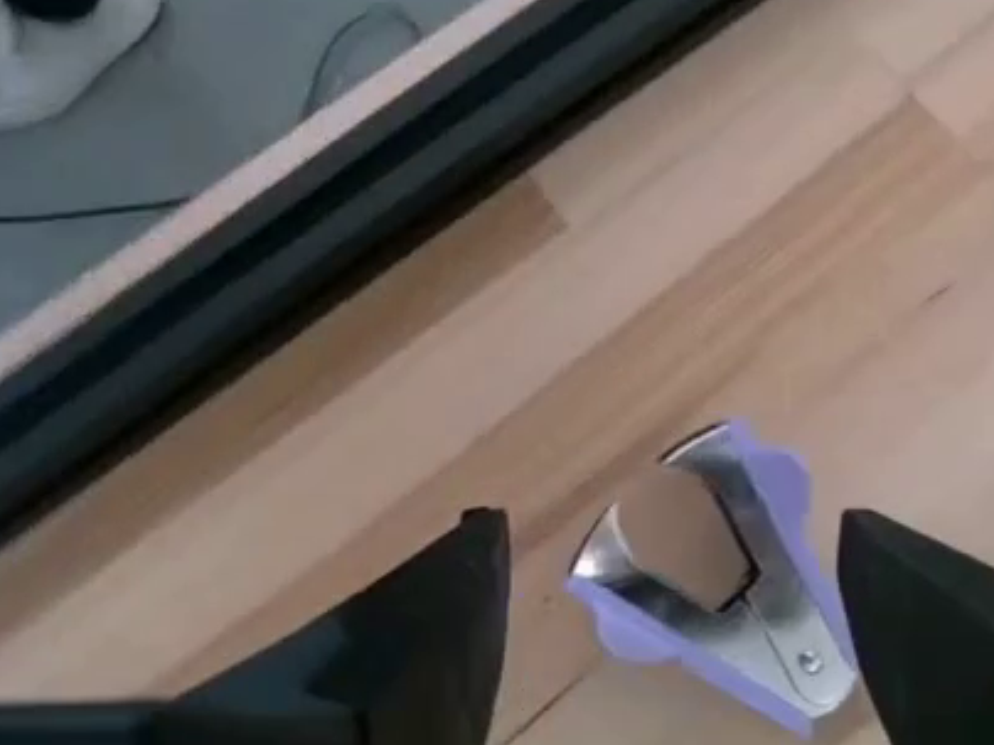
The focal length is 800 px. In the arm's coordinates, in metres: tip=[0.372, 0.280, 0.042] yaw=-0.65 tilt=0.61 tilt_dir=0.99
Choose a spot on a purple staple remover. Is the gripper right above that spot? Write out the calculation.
Purple staple remover: pixel (763, 647)
Spot straight below the gripper: (674, 570)
Error right in the image ≈ 0.015 m
Error up in the image ≈ -0.014 m
Image right, in the arm's axes = (cos(yaw), sin(yaw)) = (cos(-0.65), sin(-0.65)) = (0.796, -0.605)
Image up, in the arm's axes = (-sin(yaw), cos(yaw)) = (0.605, 0.796)
Move = error right × image right + error up × image up = 0.015 × (0.796, -0.605) + (-0.014) × (0.605, 0.796) = (0.003, -0.020) m
Target = tip + move = (0.372, 0.280) + (0.003, -0.020) = (0.375, 0.260) m
Length of the move = √(0.003² + (-0.020)²) = 0.02022 m
Lined up (within 0.02 m)? 0.02022 ≥ 0.02, so no
